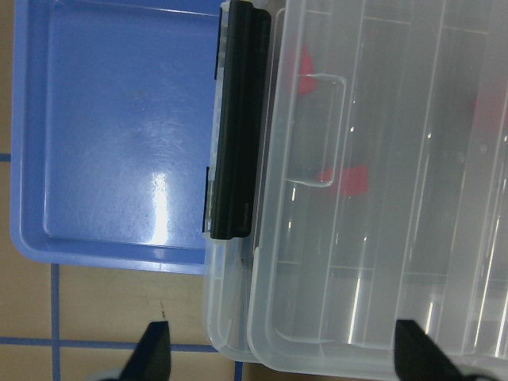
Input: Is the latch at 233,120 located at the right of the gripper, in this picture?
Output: no
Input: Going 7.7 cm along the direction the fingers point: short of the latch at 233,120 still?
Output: yes
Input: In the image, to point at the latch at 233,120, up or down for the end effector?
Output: up
